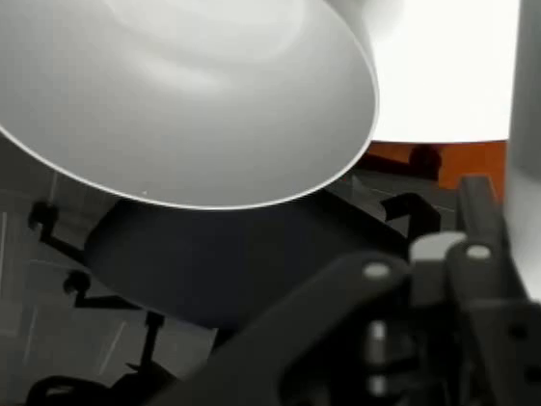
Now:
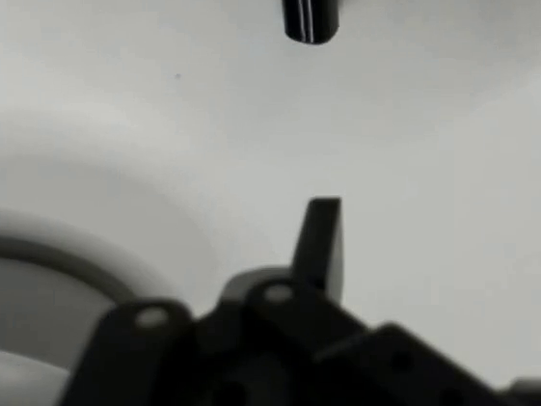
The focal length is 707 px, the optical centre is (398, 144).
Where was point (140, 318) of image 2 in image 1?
on the gripper
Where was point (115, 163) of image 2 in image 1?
out of view
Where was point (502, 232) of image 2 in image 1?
out of view
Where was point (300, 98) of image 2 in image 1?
out of view
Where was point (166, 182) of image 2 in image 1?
out of view
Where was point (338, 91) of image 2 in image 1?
out of view
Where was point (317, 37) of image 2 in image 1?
out of view
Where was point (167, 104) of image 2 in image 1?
out of view
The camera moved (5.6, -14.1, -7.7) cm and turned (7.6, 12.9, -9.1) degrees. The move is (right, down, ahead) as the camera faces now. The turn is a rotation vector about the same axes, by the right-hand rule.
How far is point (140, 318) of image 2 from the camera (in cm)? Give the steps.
Match in image 1: it moves with the camera, so can't triangulate
Estimated depth ~ 10.6 cm
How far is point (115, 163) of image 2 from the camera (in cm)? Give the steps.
Match in image 1: out of view, so can't triangulate
Estimated depth ~ 31.3 cm
